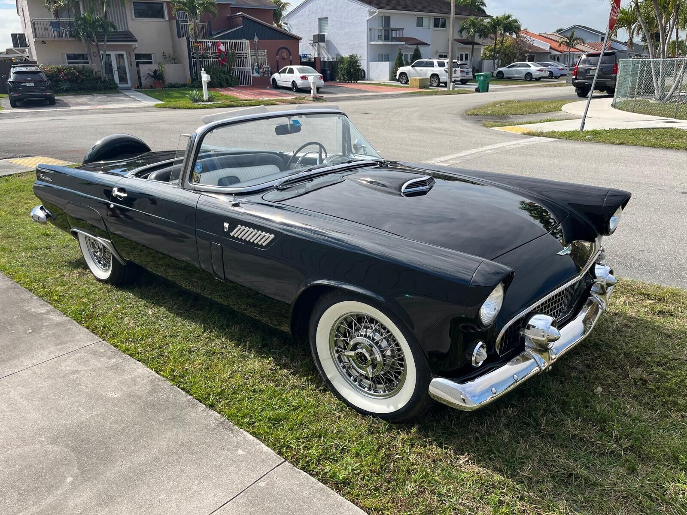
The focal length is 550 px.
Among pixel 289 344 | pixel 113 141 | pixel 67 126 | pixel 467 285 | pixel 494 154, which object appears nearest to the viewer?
pixel 467 285

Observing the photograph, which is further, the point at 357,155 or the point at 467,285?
the point at 357,155

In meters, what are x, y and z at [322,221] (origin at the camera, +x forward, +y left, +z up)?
(2.87, 0.11, 0.19)

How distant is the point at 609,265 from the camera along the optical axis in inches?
190

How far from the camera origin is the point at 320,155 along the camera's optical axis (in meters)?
3.79

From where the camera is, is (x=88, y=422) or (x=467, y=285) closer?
(x=467, y=285)

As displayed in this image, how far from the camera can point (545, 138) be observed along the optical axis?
12.3 m

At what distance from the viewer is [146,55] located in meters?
33.9

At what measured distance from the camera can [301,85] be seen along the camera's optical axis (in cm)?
2928

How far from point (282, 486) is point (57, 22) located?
34.7 metres

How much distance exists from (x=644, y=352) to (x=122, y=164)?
402 centimetres

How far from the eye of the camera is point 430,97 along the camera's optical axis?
26.2 meters

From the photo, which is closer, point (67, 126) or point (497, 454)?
point (497, 454)

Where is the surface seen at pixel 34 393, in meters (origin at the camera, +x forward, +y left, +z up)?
(3.16, 1.77, -0.78)

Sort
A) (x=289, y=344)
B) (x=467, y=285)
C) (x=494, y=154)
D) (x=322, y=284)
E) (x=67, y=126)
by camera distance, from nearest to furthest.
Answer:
1. (x=467, y=285)
2. (x=322, y=284)
3. (x=289, y=344)
4. (x=494, y=154)
5. (x=67, y=126)

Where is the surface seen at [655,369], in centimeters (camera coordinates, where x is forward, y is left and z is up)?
(314, -177, -64)

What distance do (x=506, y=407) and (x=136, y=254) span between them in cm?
276

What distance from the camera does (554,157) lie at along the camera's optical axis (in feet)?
32.3

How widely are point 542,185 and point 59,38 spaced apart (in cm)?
3352

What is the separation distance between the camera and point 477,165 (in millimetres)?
9180

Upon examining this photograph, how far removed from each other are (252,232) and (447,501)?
1.66m

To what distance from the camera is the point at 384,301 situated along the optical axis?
8.13 ft

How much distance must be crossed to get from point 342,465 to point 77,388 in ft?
5.53
